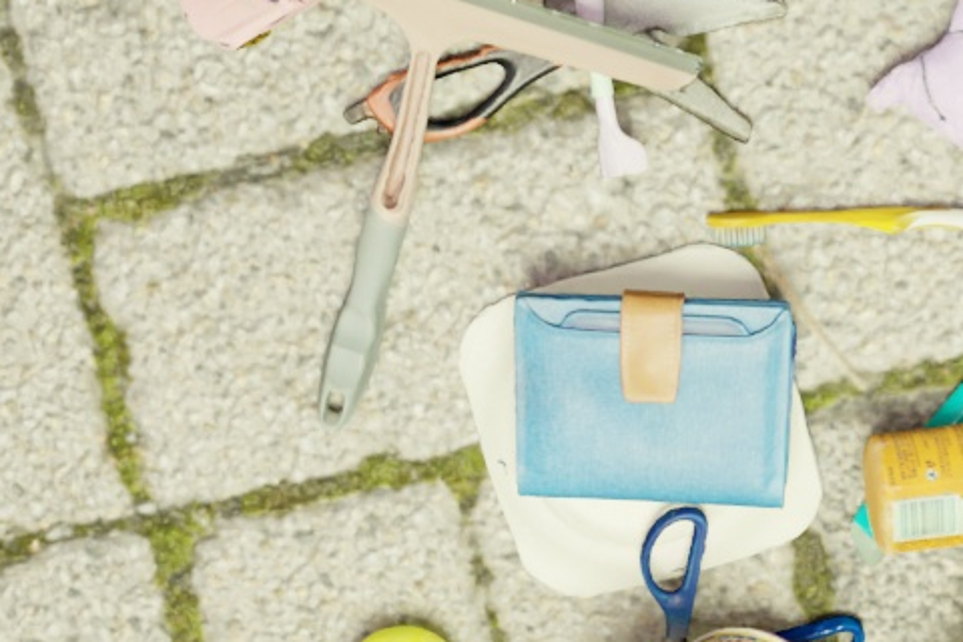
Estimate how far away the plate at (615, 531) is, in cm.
91.2
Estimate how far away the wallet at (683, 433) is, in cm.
87.1
